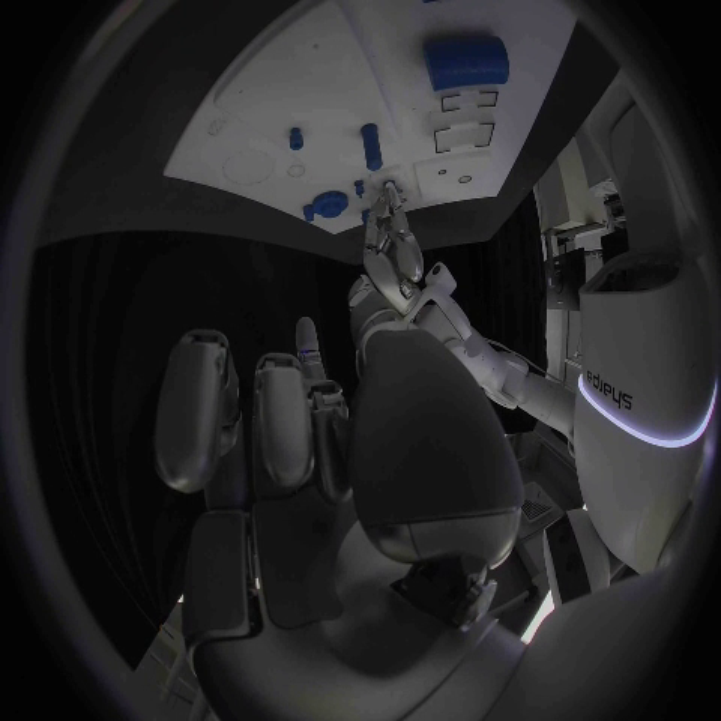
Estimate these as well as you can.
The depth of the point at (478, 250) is 116 cm.
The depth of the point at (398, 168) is 24 cm.
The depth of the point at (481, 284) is 119 cm.
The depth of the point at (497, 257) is 113 cm.
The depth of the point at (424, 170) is 24 cm.
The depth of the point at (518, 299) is 112 cm.
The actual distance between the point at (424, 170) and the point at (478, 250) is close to 125 cm.
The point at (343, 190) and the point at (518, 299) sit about 143 cm from each other.
